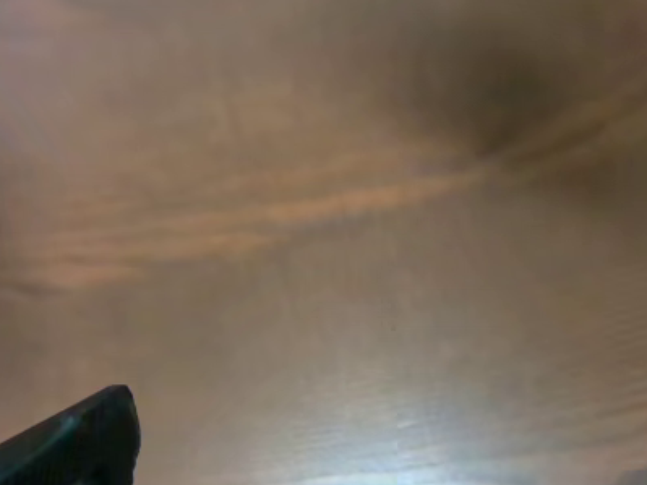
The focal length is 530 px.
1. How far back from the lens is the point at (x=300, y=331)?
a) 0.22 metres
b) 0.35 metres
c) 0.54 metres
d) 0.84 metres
b) 0.35 metres
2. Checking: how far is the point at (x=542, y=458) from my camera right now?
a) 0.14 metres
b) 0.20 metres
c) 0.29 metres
c) 0.29 metres
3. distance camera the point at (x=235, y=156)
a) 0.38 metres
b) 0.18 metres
a) 0.38 metres
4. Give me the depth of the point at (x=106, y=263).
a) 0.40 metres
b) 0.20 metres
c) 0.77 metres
a) 0.40 metres
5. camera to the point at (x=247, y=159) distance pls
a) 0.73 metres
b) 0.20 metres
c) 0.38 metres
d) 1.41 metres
c) 0.38 metres
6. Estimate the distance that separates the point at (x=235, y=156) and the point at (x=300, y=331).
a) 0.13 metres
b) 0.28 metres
a) 0.13 metres
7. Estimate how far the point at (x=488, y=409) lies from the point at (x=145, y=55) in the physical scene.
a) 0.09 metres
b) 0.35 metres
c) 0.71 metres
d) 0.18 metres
b) 0.35 metres
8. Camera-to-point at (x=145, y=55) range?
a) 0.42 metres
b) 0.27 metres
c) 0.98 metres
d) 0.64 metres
a) 0.42 metres
